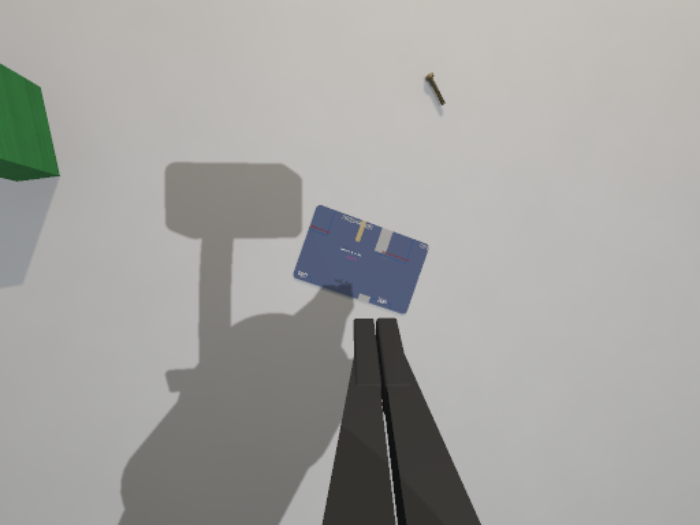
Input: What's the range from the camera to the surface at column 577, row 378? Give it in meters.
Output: Approx. 0.218m.
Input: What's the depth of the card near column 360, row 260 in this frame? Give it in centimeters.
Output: Approx. 19.6cm.
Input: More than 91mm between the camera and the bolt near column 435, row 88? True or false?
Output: True.
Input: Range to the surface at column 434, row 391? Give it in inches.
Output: Approx. 8.1in.
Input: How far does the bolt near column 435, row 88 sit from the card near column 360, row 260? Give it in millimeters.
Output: Approx. 132mm.
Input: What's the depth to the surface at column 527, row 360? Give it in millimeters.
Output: Approx. 213mm.
